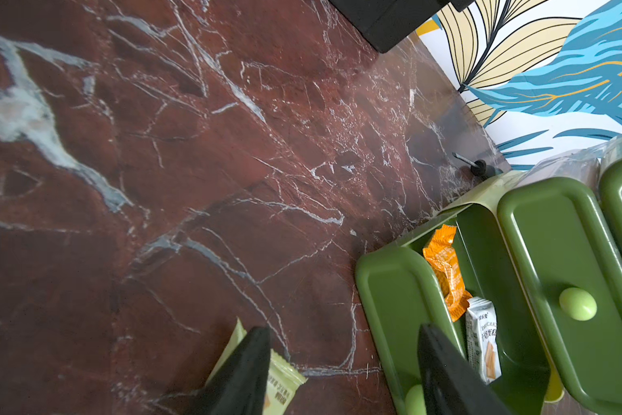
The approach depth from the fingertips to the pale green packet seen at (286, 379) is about 25 mm.
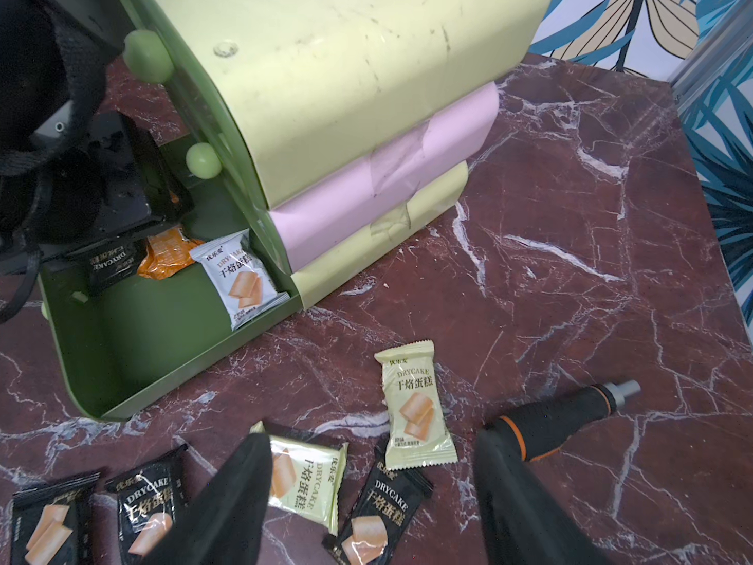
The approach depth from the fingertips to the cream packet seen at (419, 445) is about 116 mm.
